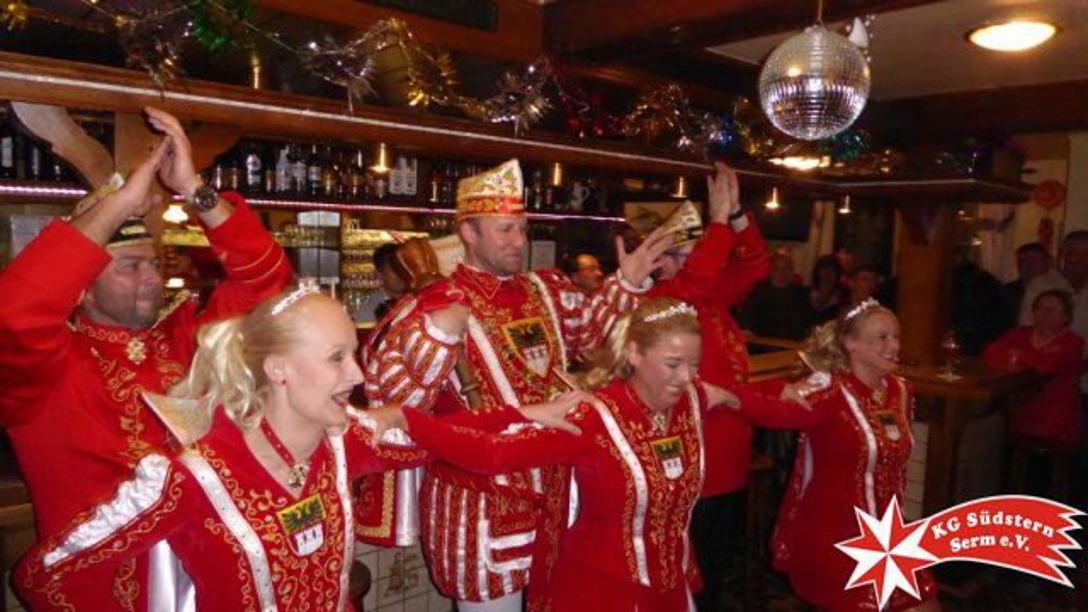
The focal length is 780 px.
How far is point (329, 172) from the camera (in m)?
5.21
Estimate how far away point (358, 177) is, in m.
5.27
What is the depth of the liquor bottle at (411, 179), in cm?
547.3
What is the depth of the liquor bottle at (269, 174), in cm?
503.5
